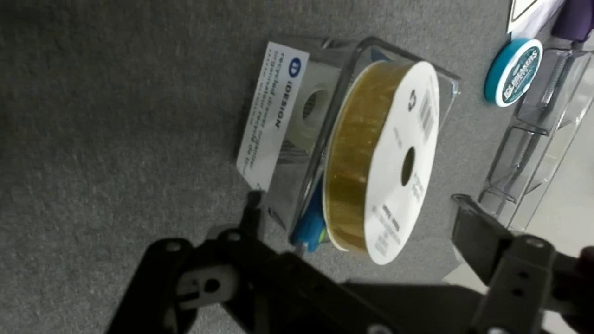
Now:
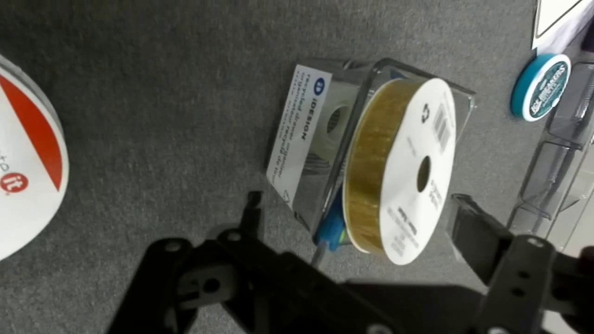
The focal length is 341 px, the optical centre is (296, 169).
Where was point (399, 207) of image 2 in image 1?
[383, 204]
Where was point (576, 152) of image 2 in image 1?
[541, 137]
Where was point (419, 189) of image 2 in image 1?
[403, 183]
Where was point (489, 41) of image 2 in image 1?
[467, 24]
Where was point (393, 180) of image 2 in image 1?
[378, 175]
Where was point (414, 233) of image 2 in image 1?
[396, 230]
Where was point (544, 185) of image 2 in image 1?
[509, 169]
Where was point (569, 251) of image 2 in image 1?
[529, 231]
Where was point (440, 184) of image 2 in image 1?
[422, 175]
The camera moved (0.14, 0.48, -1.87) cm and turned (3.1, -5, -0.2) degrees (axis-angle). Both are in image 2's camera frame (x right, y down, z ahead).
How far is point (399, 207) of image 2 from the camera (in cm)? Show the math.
Match in image 1: (383, 204)
Lens distortion: small
With the camera's turn undone = (383, 204) rotated by (-3.1, 5, 0.2) degrees = (416, 224)
Shift in x = 416 - 399 = 17 px
Pixels from centre = 416 - 296 = 120 px
Depth = (focal length × move right - pixels from centre × move ahead) / shift = (341 × 0.14 - 120 × (-1.87)) / 17 = (47.74 - (-224.4)) / 17 = 272.14 / 17 = 16.0 cm
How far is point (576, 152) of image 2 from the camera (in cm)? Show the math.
Match in image 1: (541, 137)
Lens distortion: small
With the camera's turn undone = (541, 137) rotated by (-3.1, 5, 0.2) degrees = (588, 155)
Shift in x = 588 - 576 = 12 px
Pixels from centre = 588 - 296 = 292 px
Depth = (focal length × move right - pixels from centre × move ahead) / shift = (341 × 0.14 - 292 × (-1.87)) / 12 = (47.74 - (-546.04)) / 12 = 593.78 / 12 = 49.5 cm
